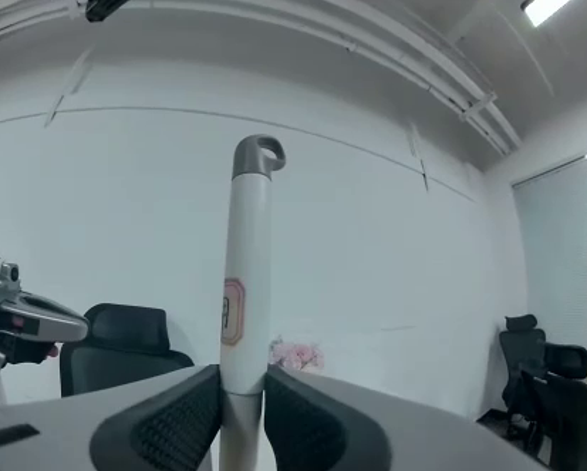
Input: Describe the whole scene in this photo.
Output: A gripper with dark, textured fingers holds an upright white pole-like object with a grey looped top and a reddish label. Behind it are a plain white wall, black office chairs and some pink flowers. White pipes run along near the ceiling, and a window covering is visible on the right.
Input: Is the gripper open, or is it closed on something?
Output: It is closed around a white, pole-like object.
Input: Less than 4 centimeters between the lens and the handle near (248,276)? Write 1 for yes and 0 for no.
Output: 0
